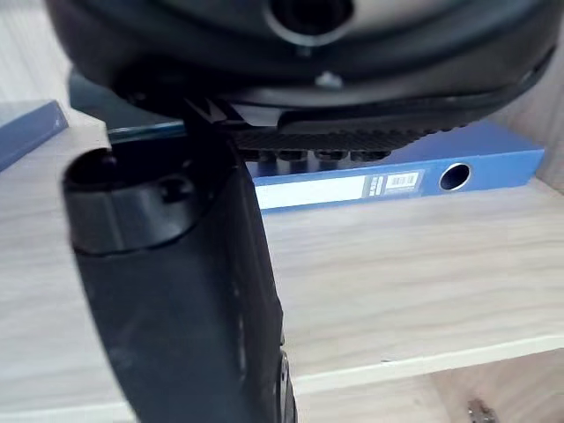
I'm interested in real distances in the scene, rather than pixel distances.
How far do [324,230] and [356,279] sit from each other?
48 mm

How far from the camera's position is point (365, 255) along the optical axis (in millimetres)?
186

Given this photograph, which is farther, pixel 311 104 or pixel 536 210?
pixel 536 210

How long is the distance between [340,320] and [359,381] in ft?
0.096

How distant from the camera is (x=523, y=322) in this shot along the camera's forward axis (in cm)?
14.7

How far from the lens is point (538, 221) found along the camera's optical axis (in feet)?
0.696

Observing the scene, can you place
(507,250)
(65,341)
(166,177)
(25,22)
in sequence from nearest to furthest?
(166,177) < (65,341) < (507,250) < (25,22)

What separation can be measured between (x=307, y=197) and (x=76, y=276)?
0.169 meters

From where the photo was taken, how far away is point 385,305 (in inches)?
6.11

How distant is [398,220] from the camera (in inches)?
8.39

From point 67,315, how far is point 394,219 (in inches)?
8.87

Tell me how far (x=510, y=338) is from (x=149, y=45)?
7.63 inches

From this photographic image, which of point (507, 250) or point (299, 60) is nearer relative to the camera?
point (299, 60)

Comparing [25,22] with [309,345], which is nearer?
[309,345]

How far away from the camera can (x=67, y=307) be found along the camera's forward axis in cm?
15.2

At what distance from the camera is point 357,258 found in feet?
0.599

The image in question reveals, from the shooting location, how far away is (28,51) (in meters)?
0.324

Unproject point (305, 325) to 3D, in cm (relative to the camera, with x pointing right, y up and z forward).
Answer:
(1.0, -5.9, 14.5)

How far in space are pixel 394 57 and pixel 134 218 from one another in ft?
0.160

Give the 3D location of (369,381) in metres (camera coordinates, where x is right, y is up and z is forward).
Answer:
(0.040, -0.081, 0.131)

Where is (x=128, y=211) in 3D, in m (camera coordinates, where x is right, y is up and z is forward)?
(-0.024, 0.001, 0.039)

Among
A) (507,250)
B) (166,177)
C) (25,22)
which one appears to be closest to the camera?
(166,177)

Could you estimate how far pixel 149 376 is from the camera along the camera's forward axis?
49mm
